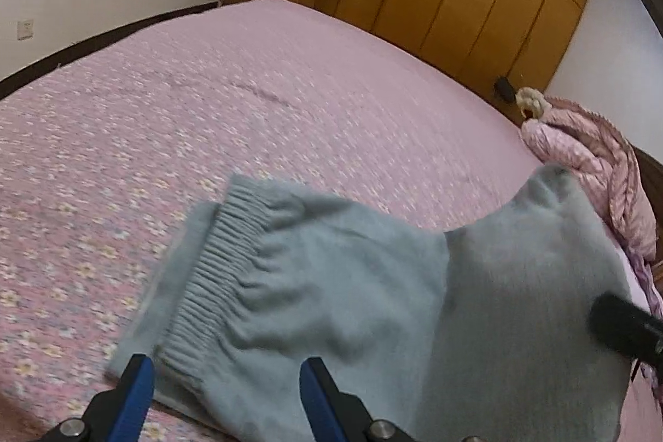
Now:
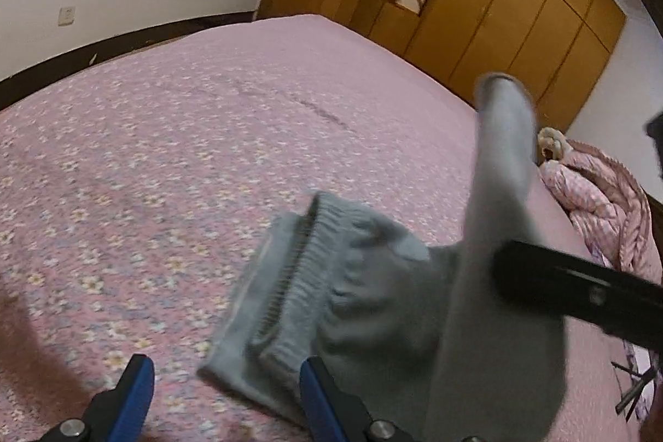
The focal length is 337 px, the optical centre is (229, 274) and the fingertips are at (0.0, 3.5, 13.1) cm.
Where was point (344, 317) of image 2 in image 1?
[256, 309]
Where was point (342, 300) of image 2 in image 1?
[250, 291]
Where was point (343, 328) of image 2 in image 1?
[256, 321]
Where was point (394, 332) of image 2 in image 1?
[318, 321]
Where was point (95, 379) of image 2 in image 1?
[9, 387]
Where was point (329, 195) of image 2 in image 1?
[241, 178]
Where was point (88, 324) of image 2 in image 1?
[3, 335]
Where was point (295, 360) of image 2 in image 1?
[185, 362]
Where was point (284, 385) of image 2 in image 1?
[182, 386]
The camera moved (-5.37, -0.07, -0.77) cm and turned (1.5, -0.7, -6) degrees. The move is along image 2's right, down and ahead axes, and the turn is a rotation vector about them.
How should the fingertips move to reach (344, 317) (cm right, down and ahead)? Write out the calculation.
In image 1: (256, 309)
Lens distortion: small
Without the rotation = (256, 309) rotated by (-1.5, 0.7, 6) degrees = (256, 321)
Disparity in x = 256 - 344 = -88 px
Pixels from centre = 256 - 229 = 27 px
Depth = (focal length · move right - pixels from centre · move ahead) / disparity = (337 · (-5.37) - 27 · (-0.77)) / (-88) = (-1809.69 - (-20.79)) / (-88) = -1788.9 / (-88) = 20.3 cm
Right of the camera ≈ 7.3 cm
Down from the camera ≈ 2.7 cm
From the fingertips = (right, down, depth) - fingertips = (7.3, 2.7, 20.3) - (0.0, 3.5, 13.1) = (7.3, -0.8, 7.2) cm
Between the fingers? no
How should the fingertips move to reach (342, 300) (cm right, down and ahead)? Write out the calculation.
In image 1: (250, 291)
Lens distortion: small
Without the rotation = (250, 291) rotated by (-1.5, 0.7, 6) degrees = (252, 302)
Disparity in x = 252 - 342 = -90 px
Pixels from centre = 252 - 229 = 23 px
Depth = (focal length · move right - pixels from centre · move ahead) / disparity = (337 · (-5.37) - 23 · (-0.77)) / (-90) = (-1809.69 - (-17.71)) / (-90) = -1791.98 / (-90) = 19.9 cm
Right of the camera ≈ 7.0 cm
Down from the camera ≈ 1.6 cm
From the fingertips = (right, down, depth) - fingertips = (7.0, 1.6, 19.9) - (0.0, 3.5, 13.1) = (7.0, -1.9, 6.8) cm
Between the fingers? no
